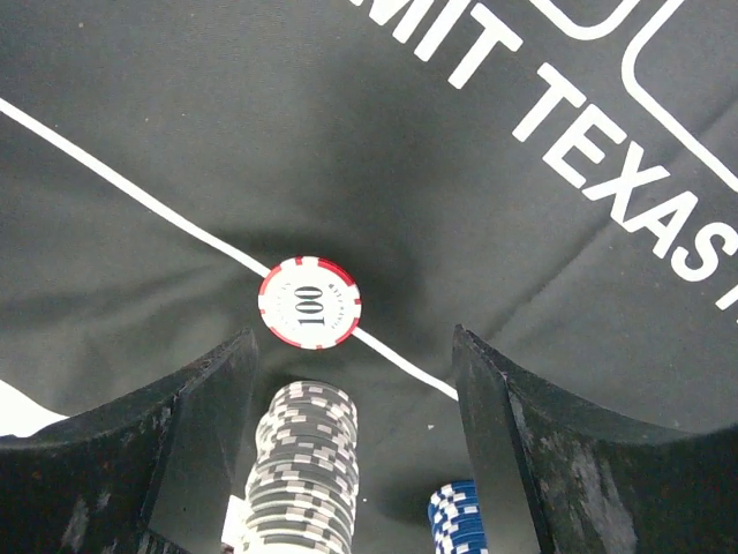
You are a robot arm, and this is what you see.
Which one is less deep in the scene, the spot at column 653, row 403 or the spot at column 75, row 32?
The spot at column 75, row 32
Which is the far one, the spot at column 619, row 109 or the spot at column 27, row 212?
The spot at column 27, row 212
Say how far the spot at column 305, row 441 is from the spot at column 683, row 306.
0.153 m
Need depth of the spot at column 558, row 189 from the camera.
0.155 m
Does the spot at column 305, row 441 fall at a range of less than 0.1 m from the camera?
No
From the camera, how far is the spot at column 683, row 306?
0.172 m
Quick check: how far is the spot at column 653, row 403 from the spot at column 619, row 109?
0.126 m
